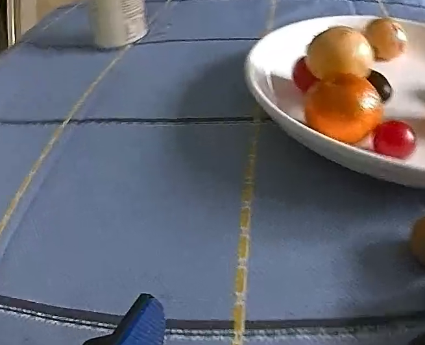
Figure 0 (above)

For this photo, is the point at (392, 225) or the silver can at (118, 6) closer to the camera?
The point at (392, 225) is closer to the camera.

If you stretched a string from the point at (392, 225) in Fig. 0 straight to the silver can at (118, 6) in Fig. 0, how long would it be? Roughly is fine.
Roughly 35 cm in a straight line.

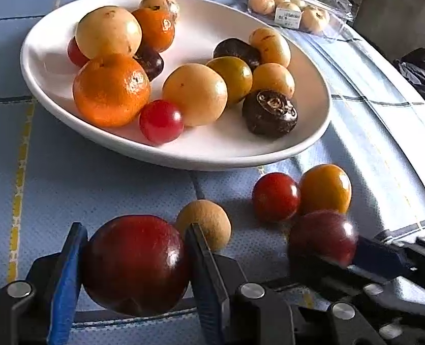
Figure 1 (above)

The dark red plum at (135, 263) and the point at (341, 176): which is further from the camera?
The point at (341, 176) is further away.

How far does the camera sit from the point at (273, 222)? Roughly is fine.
About 18 cm.

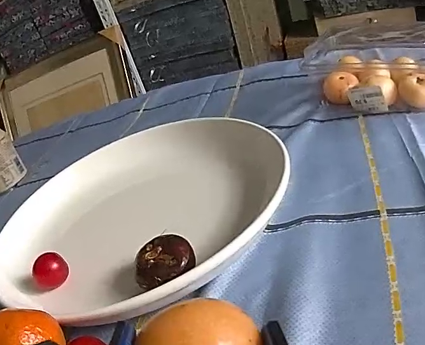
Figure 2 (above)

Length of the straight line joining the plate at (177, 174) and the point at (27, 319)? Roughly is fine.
Straight line: 22 cm.

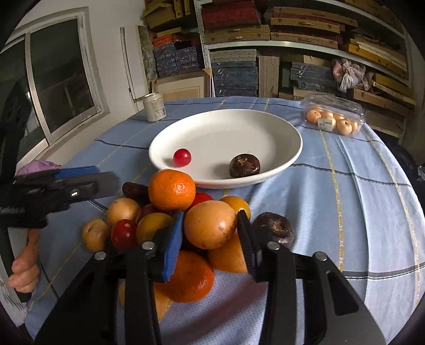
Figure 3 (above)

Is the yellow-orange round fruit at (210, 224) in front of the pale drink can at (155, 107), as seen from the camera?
yes

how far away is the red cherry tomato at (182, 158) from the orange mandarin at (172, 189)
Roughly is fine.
About 11 cm, straight-line.

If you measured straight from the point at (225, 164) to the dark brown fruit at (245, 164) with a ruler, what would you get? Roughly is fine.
Estimated: 5 cm.

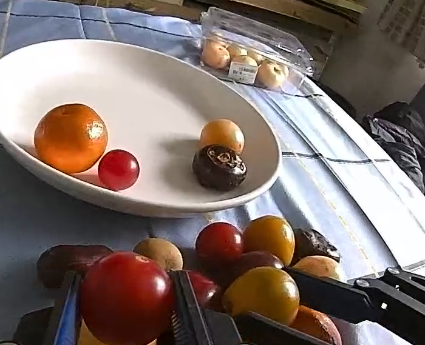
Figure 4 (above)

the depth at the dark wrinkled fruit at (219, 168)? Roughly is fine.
It's roughly 28 cm from the lens.

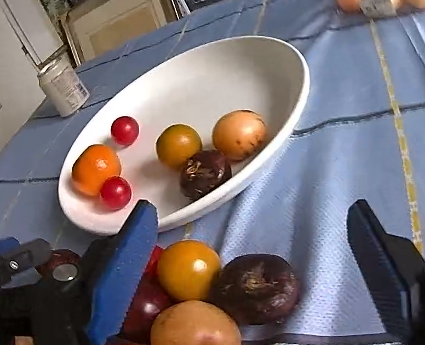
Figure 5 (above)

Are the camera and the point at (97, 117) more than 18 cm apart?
yes

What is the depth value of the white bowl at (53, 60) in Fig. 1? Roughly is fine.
Its depth is about 21 cm.

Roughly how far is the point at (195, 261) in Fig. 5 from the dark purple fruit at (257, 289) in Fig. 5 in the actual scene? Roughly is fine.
About 4 cm, straight-line.

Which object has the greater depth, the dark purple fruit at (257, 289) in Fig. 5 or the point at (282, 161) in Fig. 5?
The point at (282, 161) in Fig. 5, by depth.

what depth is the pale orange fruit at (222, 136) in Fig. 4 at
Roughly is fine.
Close to 31 cm.

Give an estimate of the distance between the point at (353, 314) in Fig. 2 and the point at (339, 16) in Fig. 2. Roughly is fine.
They're about 120 cm apart.

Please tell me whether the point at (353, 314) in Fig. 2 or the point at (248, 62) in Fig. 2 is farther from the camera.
The point at (248, 62) in Fig. 2 is deeper.

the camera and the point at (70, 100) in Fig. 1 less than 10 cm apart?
no

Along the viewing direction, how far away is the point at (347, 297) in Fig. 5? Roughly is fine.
Roughly 16 cm.

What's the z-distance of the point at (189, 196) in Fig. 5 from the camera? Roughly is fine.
The camera is 23 cm from the point at (189, 196) in Fig. 5.

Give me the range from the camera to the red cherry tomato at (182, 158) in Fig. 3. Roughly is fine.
Around 24 cm.

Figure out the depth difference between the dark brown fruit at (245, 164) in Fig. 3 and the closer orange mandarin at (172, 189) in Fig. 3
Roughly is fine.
About 6 cm further away.

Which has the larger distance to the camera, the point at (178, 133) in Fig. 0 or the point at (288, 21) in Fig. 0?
That would be the point at (288, 21) in Fig. 0.

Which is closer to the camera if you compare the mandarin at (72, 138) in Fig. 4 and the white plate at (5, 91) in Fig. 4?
The mandarin is nearer.

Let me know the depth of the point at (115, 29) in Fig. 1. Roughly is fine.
Depth: 18 cm.

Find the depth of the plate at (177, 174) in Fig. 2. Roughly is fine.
I'd estimate 37 cm.

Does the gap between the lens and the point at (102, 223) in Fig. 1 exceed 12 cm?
yes

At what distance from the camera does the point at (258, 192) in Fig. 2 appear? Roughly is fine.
Estimated at 29 cm.

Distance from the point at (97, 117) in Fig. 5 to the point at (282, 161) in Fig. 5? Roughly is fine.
Approximately 23 cm.

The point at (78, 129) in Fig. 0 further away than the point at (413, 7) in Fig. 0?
no

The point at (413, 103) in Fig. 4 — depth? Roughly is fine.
I'd estimate 136 cm.

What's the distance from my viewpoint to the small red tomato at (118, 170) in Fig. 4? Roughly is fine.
It's about 23 cm away.

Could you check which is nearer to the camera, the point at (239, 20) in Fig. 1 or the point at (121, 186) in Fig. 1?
It's the point at (121, 186) in Fig. 1.

